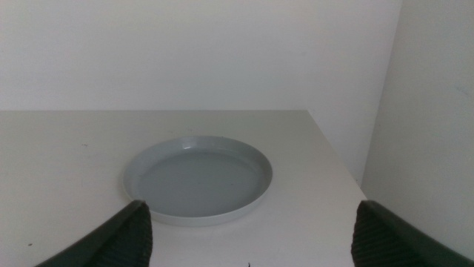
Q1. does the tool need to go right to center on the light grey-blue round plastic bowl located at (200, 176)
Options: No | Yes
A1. No

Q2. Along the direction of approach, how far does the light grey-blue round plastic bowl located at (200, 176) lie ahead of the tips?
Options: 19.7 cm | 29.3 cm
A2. 29.3 cm

